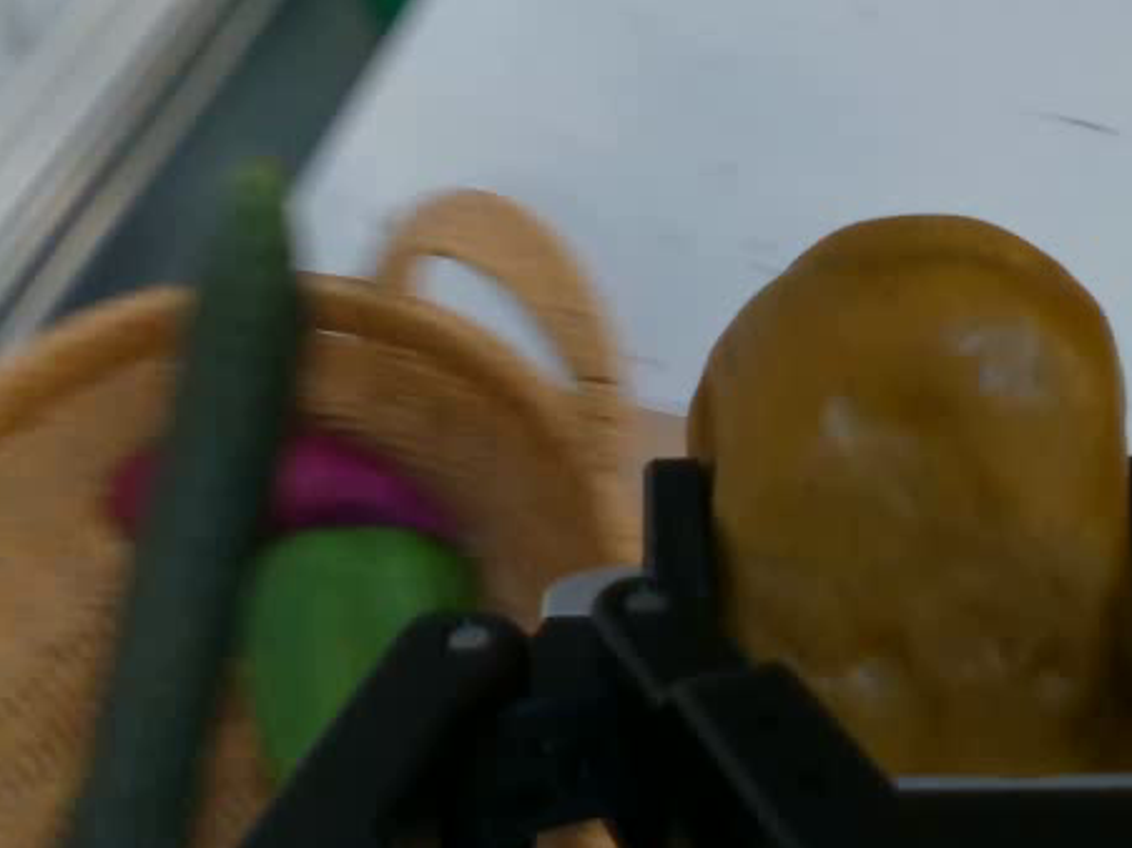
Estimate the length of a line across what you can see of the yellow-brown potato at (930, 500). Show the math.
Physical size ~ 4.3 cm
Edges: (717, 518), (1127, 484)
Apparent size = sqrt((1127 - 717)**2 + (518 - 484)**2) = 411 px
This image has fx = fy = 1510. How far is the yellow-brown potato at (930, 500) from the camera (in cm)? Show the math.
Distance = focal length * physical size / apparent size = 1510 * 4.3 / 411 = 15.8 cm
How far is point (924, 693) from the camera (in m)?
0.154
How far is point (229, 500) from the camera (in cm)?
45.3
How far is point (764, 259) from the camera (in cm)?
58.5
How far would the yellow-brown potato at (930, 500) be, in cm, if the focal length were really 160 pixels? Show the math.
Distance = focal length * physical size / apparent size = 160 * 4.3 / 411 = 1.7 cm
